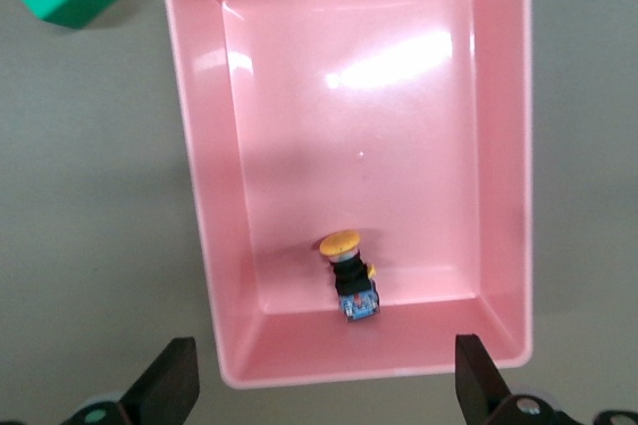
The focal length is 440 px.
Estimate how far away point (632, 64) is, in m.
0.393
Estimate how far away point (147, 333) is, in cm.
43.8
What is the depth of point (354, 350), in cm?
37.0
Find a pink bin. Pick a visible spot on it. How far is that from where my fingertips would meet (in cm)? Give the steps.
Where the fingertips would meet: pixel (326, 343), depth ≈ 16.4 cm
Pink bin: pixel (351, 61), depth ≈ 39.0 cm
Ahead = object depth − fingertip depth = 39.0 − 16.4 = 22.6 cm
Right of the fingertips ≈ 0.7 cm
Down from the fingertips ≈ -16.8 cm
Straight-line distance = √(ahead² + right² + down²) = √(22.6² + 0.7² + (-16.8)²) = 28.2 cm
